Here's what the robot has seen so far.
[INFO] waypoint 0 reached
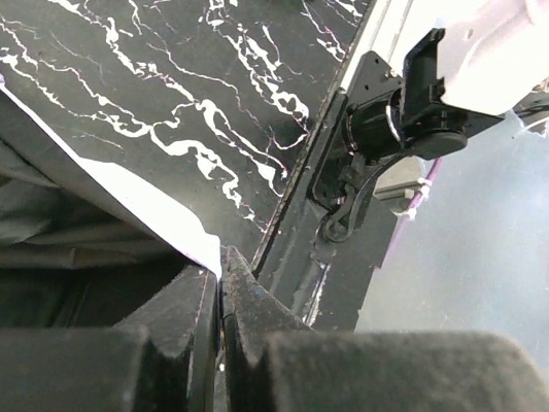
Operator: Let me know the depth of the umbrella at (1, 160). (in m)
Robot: Approximately 0.150 meters.
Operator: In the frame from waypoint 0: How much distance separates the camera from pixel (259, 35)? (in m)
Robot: Around 0.426 meters.
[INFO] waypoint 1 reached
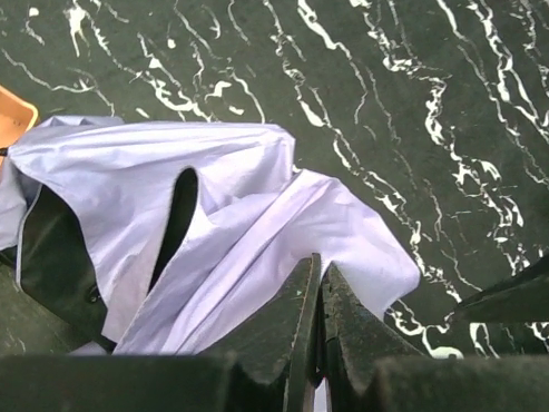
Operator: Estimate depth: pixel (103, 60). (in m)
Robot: Estimated at 0.353 meters.
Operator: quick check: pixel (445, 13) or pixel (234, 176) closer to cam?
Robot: Pixel (234, 176) is closer to the camera.
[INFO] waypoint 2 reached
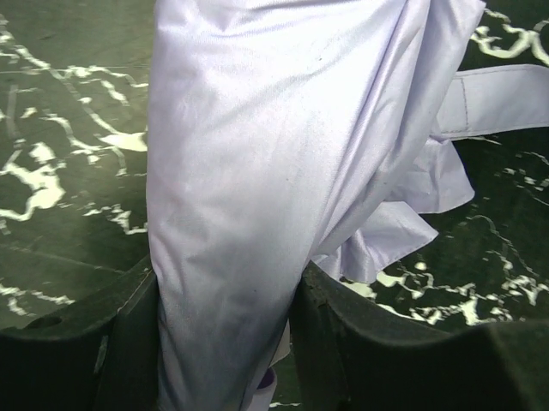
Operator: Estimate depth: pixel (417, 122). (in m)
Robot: It's about 0.130 meters away.
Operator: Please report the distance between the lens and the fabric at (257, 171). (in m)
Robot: 0.102 meters from the camera.
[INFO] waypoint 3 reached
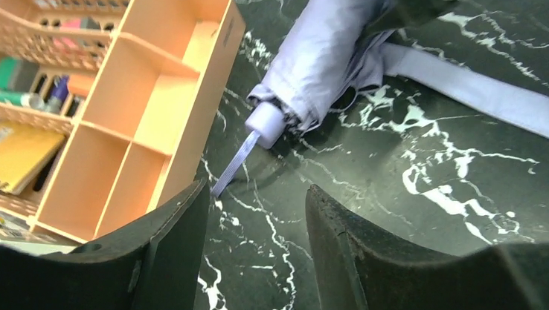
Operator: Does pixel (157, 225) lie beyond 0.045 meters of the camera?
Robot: yes
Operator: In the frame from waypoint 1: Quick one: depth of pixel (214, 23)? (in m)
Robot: About 0.384 meters.
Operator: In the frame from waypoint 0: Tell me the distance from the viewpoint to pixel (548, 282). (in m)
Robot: I'd say 0.657 meters.
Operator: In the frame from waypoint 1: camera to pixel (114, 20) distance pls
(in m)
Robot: 0.359 meters.
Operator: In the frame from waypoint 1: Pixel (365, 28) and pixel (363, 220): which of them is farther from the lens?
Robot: Pixel (365, 28) lies farther out.
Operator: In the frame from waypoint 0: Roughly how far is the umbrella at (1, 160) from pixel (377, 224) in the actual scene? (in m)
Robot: Somewhere around 0.390 meters.
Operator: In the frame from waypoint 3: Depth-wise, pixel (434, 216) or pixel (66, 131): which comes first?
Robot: Going with pixel (434, 216).
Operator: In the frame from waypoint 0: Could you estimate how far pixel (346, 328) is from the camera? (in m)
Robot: Maybe 0.434 meters.
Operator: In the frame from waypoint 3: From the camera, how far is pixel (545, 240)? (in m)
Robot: 0.223 meters or so.
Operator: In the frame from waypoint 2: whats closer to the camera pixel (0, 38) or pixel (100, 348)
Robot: Pixel (100, 348) is nearer the lens.
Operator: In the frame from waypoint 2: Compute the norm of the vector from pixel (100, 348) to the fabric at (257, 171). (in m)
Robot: The distance is about 0.059 meters.
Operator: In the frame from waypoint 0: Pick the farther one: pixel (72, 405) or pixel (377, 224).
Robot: Pixel (377, 224) sits farther back.
